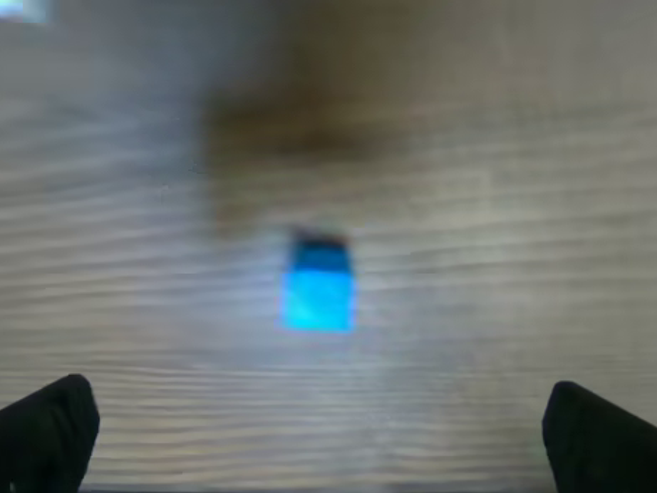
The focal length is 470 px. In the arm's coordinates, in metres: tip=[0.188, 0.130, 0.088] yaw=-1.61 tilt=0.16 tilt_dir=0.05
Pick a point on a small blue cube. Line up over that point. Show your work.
Small blue cube: at (319, 291)
Going straight down, the gripper lands at: (324, 269)
Gap right in the picture ≈ -0.001 m
Gap up in the picture ≈ -0.009 m
Picture right, in the arm's axes = (cos(yaw), sin(yaw)) = (cos(-1.61), sin(-1.61)) = (-0.039, -0.999)
Picture up, in the arm's axes = (-sin(yaw), cos(yaw)) = (0.999, -0.039)
Move = gap right × picture right + gap up × picture up = -0.001 × (-0.039, -0.999) + (-0.009) × (0.999, -0.039) = (-0.009, 0.001) m
Target = tip + move = (0.188, 0.130) + (-0.009, 0.001) = (0.179, 0.131) m
Distance to move = √((-0.009)² + 0.001²) = 0.009 m
Lined up already (within 0.02 m)? 0.009 < 0.02, so yes
